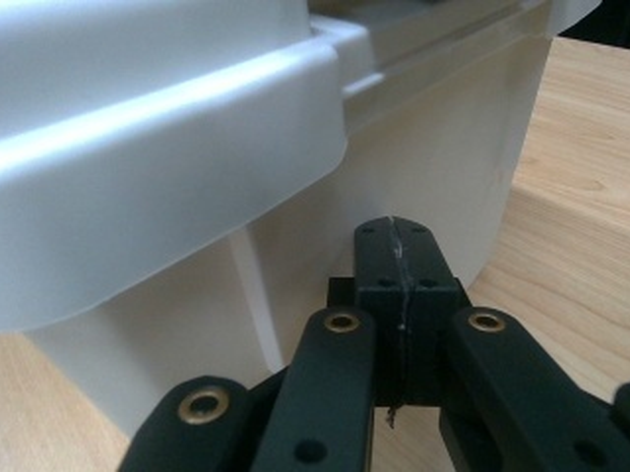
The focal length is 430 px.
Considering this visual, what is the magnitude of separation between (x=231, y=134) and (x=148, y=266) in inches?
0.79

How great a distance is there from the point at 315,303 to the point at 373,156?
1.37 inches

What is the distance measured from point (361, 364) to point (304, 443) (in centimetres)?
1.5

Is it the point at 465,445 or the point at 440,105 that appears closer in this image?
the point at 465,445

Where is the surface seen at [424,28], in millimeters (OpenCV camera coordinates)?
(21, -41, 82)

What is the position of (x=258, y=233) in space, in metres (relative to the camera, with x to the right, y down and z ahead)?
(-0.010, -0.001, 0.075)

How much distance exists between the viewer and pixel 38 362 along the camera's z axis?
0.189 meters

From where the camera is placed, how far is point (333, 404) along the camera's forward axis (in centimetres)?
5.4

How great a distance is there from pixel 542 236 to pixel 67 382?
228mm

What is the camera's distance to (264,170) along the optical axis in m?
0.063

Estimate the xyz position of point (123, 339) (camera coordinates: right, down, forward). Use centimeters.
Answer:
(-3.0, 1.6, 6.9)

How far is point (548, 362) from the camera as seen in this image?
5.8cm

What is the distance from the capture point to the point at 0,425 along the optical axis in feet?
0.553

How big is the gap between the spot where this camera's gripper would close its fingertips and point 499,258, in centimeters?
11.9

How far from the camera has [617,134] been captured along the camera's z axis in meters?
0.281

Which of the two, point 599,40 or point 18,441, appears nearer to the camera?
point 18,441

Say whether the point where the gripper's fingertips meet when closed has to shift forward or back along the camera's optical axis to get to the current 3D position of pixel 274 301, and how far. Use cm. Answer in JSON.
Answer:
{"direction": "back", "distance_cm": 2.6}

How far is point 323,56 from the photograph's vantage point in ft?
0.210

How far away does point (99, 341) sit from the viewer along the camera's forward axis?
0.068 meters

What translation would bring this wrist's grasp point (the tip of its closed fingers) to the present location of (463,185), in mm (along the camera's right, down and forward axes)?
(36, -24, 38)

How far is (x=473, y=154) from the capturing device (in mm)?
145

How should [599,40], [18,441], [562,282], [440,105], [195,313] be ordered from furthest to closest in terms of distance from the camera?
[599,40] > [562,282] > [18,441] > [440,105] > [195,313]

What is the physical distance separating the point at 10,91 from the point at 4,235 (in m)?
0.014

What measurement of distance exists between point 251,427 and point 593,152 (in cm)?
29.5

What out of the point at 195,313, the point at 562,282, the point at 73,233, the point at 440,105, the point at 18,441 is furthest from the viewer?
the point at 562,282

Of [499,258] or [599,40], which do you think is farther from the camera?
[599,40]

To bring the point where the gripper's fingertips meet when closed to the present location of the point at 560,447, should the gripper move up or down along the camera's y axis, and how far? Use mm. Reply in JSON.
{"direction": "down", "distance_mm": 17}
